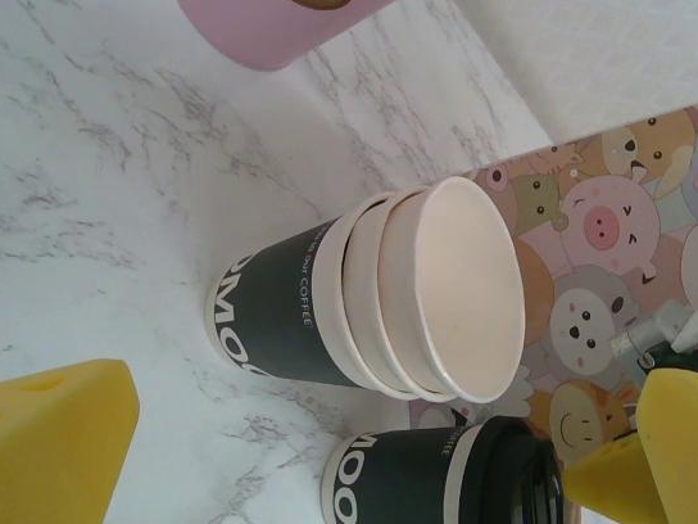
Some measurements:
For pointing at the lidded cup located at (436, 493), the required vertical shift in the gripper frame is down.
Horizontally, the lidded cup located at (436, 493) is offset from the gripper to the right.
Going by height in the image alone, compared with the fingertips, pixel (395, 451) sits lower.
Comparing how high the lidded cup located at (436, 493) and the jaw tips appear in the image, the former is lower.
